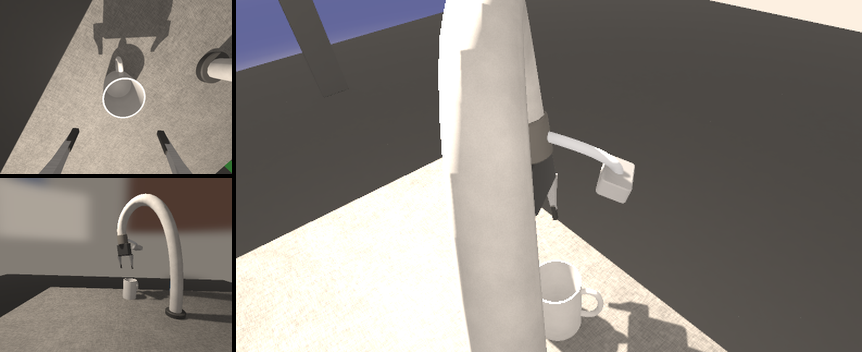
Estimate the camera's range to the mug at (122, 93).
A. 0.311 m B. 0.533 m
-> A
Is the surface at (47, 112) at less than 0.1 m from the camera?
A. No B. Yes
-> A
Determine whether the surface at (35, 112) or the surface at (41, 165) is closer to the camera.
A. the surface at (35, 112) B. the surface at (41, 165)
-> A
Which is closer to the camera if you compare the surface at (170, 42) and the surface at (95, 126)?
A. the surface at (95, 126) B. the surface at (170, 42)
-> B
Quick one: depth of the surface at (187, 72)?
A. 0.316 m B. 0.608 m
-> A
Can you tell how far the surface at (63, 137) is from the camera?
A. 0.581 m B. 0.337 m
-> B
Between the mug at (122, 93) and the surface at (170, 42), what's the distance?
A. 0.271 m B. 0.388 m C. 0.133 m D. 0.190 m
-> D
